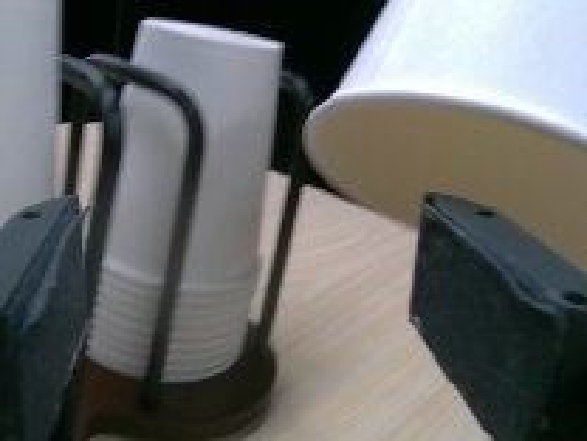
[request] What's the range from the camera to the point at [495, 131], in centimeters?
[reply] About 11.9 cm
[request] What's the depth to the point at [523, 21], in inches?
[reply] About 4.8 in
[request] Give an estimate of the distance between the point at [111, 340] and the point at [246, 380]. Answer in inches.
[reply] About 2.4 in
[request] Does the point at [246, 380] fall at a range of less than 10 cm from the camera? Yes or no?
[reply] No
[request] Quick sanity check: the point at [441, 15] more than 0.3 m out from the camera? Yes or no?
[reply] No
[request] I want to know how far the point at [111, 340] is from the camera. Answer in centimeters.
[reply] About 23.1 cm
